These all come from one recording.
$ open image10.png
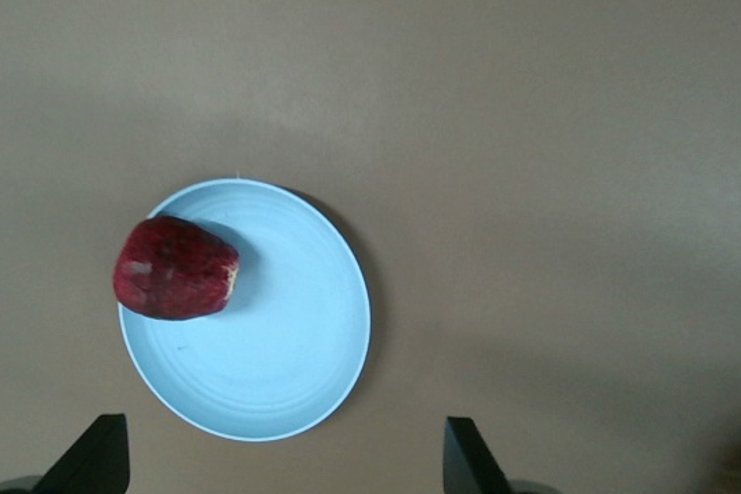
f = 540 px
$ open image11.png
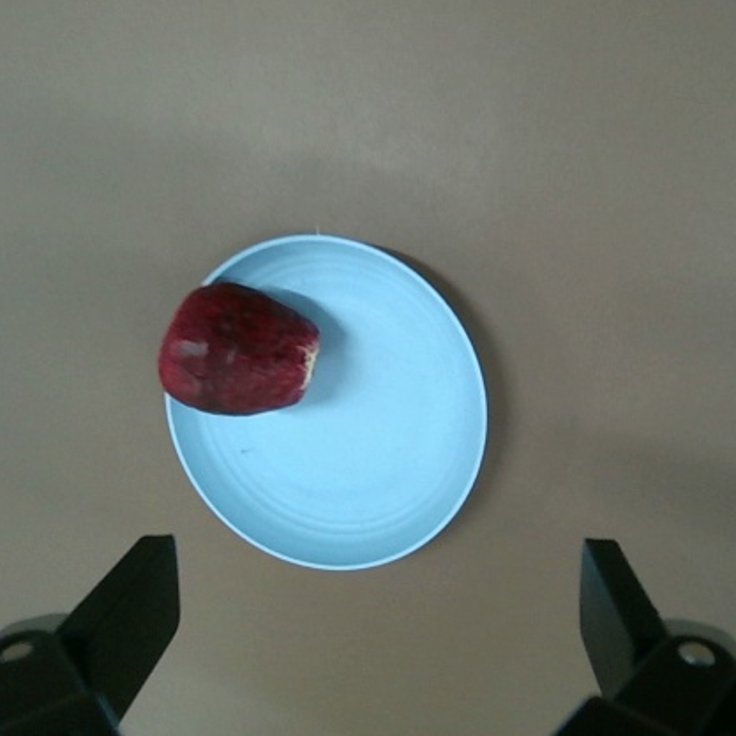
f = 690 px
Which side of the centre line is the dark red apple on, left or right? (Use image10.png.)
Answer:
left
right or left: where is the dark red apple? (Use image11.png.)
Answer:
left
